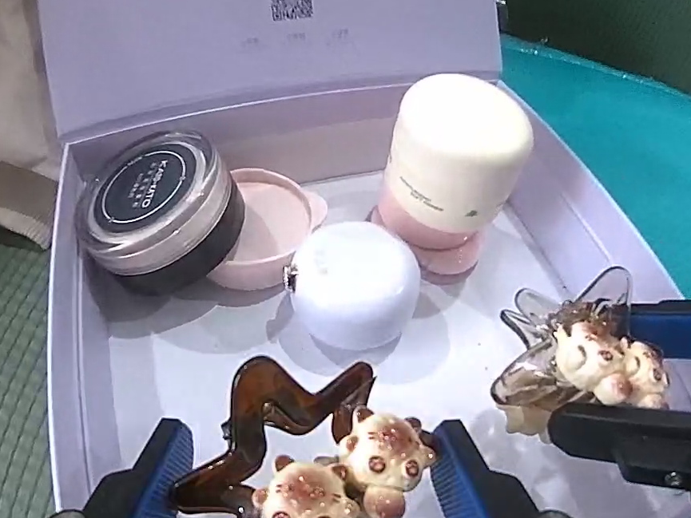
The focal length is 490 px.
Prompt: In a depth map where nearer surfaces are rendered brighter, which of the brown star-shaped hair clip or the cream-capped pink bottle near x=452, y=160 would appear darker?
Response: the cream-capped pink bottle

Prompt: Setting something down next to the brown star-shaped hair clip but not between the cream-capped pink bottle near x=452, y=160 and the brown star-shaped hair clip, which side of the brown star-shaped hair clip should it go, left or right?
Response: left

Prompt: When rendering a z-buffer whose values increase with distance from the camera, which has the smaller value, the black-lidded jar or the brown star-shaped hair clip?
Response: the brown star-shaped hair clip

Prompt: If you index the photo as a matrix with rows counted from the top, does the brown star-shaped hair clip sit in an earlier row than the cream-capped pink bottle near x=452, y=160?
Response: no

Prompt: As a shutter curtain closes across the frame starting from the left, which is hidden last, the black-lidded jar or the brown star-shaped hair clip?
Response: the brown star-shaped hair clip

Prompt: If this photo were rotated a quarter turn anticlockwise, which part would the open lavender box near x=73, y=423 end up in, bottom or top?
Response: bottom

